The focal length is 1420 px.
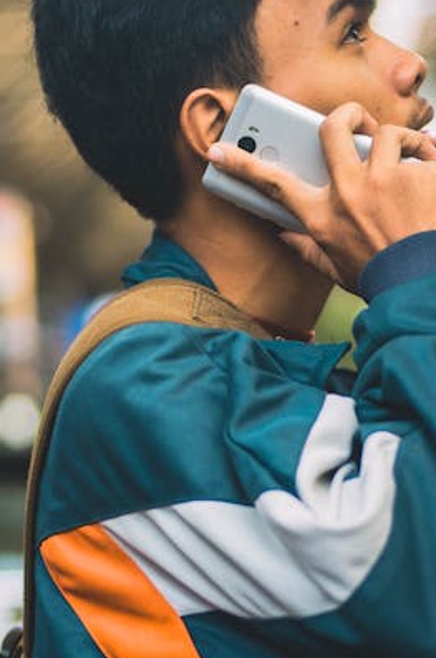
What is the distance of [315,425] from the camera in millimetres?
1242

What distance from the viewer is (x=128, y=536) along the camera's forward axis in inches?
50.3

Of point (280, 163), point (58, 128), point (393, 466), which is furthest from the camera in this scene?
point (58, 128)

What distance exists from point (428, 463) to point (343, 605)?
0.14 metres

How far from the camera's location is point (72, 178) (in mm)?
31358

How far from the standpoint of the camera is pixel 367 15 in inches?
61.0

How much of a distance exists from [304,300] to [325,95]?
0.22m

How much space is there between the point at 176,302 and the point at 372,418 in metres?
0.25

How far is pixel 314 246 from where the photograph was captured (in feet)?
4.86

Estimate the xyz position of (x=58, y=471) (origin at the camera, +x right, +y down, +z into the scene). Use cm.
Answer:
(-15, 14, 135)

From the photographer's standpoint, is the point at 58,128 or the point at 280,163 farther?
the point at 58,128

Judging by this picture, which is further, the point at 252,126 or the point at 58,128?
the point at 58,128

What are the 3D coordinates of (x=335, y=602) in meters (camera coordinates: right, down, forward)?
(0.10, 0.23, 1.18)

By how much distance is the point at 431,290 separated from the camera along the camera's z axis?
1.28m

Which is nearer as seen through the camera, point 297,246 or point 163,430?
point 163,430

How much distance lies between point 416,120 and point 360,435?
440mm

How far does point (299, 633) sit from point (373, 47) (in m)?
0.66

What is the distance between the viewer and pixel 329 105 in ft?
4.93

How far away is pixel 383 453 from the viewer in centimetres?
121

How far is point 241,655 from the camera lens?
1.24 meters

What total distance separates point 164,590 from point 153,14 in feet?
1.94

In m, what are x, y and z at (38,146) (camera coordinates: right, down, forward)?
(-4.02, -4.09, 32.02)

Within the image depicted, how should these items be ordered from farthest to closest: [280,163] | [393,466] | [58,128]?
[58,128]
[280,163]
[393,466]
